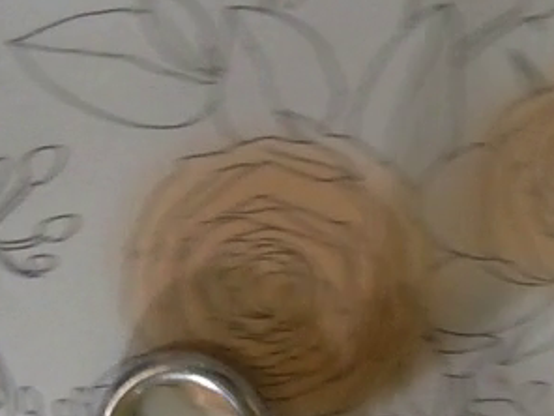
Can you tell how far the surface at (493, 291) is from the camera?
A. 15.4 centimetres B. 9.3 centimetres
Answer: B
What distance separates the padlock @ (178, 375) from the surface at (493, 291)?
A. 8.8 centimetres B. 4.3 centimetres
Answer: B
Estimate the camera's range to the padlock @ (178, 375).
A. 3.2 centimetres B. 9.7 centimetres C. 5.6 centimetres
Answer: B
